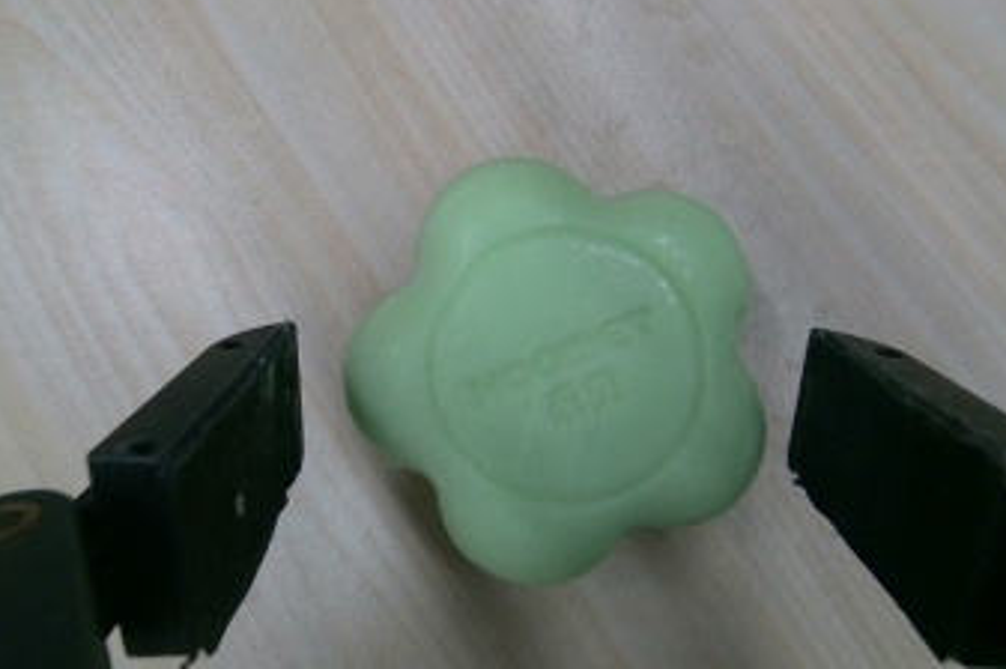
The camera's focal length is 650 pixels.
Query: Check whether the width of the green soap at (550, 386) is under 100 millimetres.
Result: yes
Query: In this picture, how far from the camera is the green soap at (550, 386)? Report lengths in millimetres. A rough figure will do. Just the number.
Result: 91
